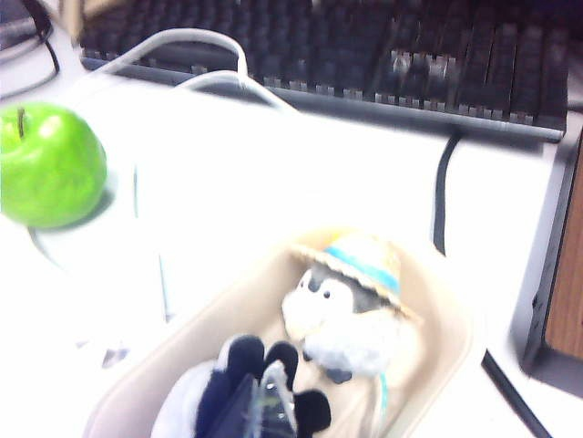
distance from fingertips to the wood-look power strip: 16.8cm
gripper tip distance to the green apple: 21.6cm
